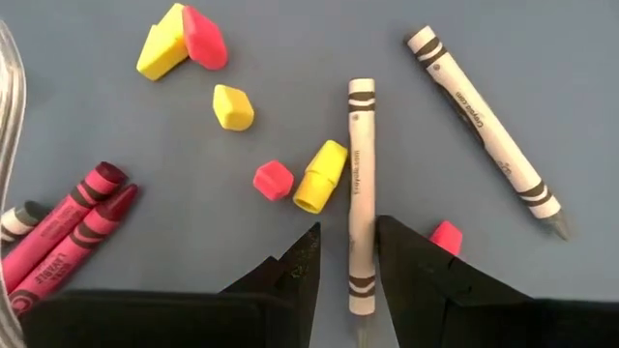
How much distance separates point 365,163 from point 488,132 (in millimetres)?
44

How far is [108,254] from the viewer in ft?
0.340

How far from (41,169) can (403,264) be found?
0.118 meters

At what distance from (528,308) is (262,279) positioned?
44mm

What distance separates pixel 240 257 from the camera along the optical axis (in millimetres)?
106

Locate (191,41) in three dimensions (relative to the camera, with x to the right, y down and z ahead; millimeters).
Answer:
(-35, -39, 90)

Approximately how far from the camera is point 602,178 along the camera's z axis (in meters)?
0.113

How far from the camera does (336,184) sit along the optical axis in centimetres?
10.1

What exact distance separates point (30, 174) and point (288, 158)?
8.6 cm

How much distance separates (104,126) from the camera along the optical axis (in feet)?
0.342

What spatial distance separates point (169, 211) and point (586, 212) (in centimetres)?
14.8

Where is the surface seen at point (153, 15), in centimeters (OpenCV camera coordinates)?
(-5.4, -5.5, 10.6)

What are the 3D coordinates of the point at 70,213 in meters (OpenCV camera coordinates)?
(-0.074, 0.011, 0.095)

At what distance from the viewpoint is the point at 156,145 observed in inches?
4.14

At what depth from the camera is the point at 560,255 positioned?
11.2cm

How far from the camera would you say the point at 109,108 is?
4.11 inches

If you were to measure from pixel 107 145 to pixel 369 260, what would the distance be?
9.6 centimetres

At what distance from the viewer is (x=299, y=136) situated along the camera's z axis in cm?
10.8
